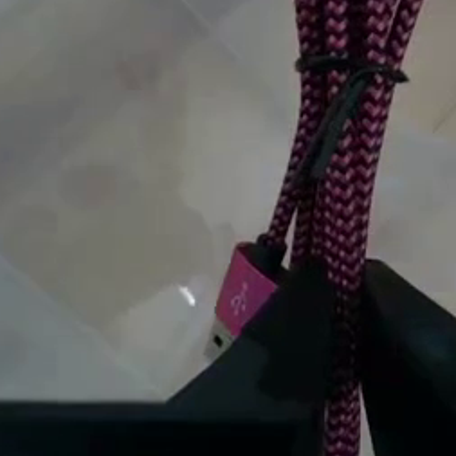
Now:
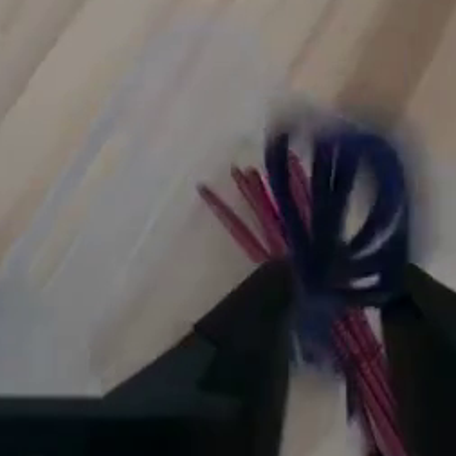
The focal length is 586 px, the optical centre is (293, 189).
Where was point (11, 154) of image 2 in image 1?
out of view
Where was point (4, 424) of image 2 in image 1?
on the gripper
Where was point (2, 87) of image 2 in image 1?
out of view
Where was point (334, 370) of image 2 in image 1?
moved
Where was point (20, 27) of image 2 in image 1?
out of view
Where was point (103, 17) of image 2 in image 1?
out of view
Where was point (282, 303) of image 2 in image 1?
on the gripper
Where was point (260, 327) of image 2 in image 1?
on the gripper
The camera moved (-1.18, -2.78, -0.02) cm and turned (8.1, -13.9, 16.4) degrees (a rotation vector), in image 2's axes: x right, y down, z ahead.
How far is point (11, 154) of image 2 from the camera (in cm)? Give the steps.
Match in image 1: out of view, so can't triangulate
Depth ≈ 23.1 cm
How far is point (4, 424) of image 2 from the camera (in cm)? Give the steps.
Match in image 1: it moves with the camera, so can't triangulate
Depth ≈ 3.5 cm
